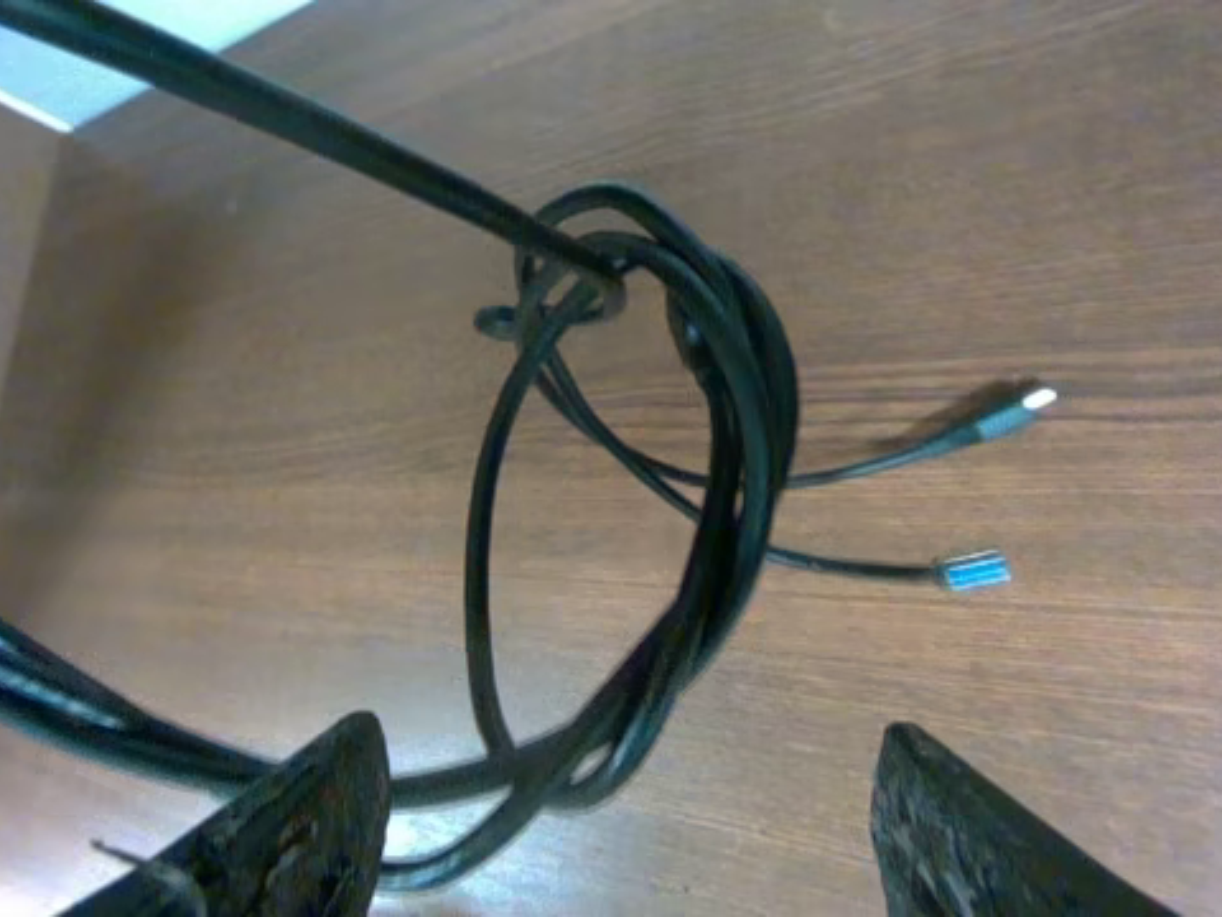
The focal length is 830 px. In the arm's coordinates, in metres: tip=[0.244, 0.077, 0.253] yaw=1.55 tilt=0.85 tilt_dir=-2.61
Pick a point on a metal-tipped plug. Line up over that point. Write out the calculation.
Metal-tipped plug: at (976, 571)
Going straight down, the gripper lands at: (998, 709)
Error right in the picture ≈ -0.003 m
Error up in the picture ≈ 0.053 m
Picture right, in the arm's axes = (cos(yaw), sin(yaw)) = (cos(1.55), sin(1.55)) = (0.021, 1.000)
Picture up, in the arm's axes = (-sin(yaw), cos(yaw)) = (-1.000, 0.021)
Move = error right × picture right + error up × picture up = -0.003 × (0.021, 1.000) + 0.053 × (-1.000, 0.021) = (-0.053, -0.002) m
Target = tip + move = (0.244, 0.077) + (-0.053, -0.002) = (0.191, 0.075) m
Distance to move = √((-0.053)² + (-0.002)²) = 0.053 m
Lined up before the move (within 0.02 m)? 0.053 ≥ 0.02, so no
